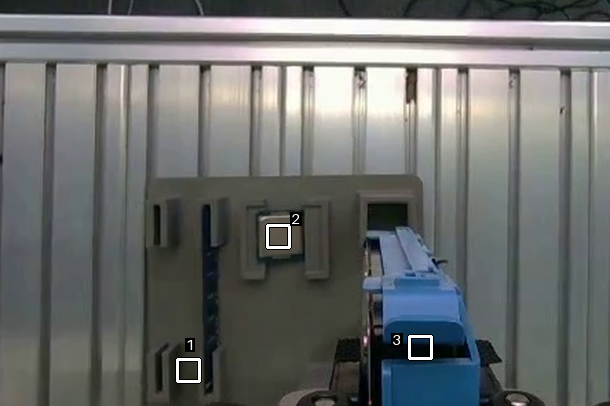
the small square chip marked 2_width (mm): 33
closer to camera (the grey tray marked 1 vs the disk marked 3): disk
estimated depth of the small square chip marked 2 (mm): 401
